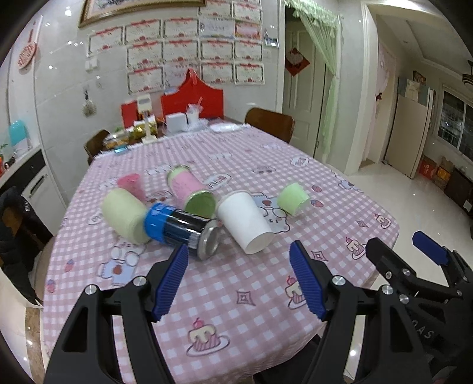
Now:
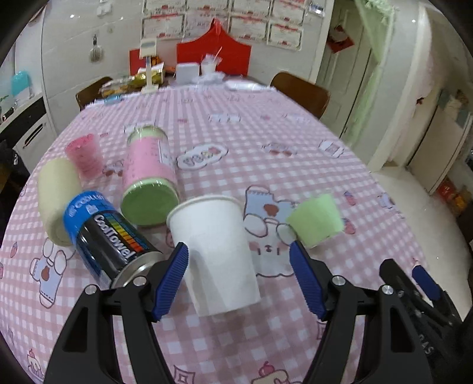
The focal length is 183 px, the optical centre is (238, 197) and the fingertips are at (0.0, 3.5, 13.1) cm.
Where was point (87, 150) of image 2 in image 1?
[137, 183]
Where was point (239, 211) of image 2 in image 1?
[252, 197]
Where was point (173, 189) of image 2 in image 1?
[213, 195]
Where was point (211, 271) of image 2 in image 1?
[246, 230]
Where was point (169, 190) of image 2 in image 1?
[211, 195]
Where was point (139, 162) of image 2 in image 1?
[188, 183]
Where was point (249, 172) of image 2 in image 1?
[248, 186]
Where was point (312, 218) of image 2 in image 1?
[289, 197]
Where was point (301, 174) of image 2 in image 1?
[281, 181]
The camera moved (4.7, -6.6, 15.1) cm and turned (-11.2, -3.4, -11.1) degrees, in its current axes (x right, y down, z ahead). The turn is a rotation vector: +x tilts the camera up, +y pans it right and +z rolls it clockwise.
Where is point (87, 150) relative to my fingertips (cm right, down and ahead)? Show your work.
Same point in image 1: (137, 183)
Lens distortion: too large to triangulate
Depth ≈ 19.9 cm
Right of the camera ≈ -22.8 cm
Down from the camera ≈ -7.2 cm
Offset = (right, down, depth) - fingertips = (-22.8, -7.2, 19.9) - (0.0, 3.5, 13.1) = (-22.8, -10.7, 6.8) cm
Between the fingers? no
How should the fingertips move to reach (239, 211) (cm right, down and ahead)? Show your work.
Same point in image 1: (252, 197)
Lens distortion: small
Corrected for the turn = (252, 197) rotated by (11.2, 3.4, 11.1) degrees = (267, 165)
Shift in y = 165 - 211 = -46 px
Pixels from centre = 165 - 197 = -32 px
Depth = (focal length * move down - pixels from centre * move ahead) / shift = (183 * (-6.6) - (-32) * 15.1) / (-46) = (-1207.8 - (-483.2)) / (-46) = -724.6 / (-46) = 15.8 cm
Right of the camera = (x - centre x) * depth / focal length = (239 - 238) * 15.8 / 183 = 0.1 cm
Down from the camera = (y - centre y) * depth / focal length = (211 - 197) * 15.8 / 183 = 1.2 cm
Offset = (right, down, depth) - fingertips = (0.1, 1.2, 15.8) - (0.0, 3.5, 13.1) = (0.1, -2.3, 2.7) cm
Between the fingers? no
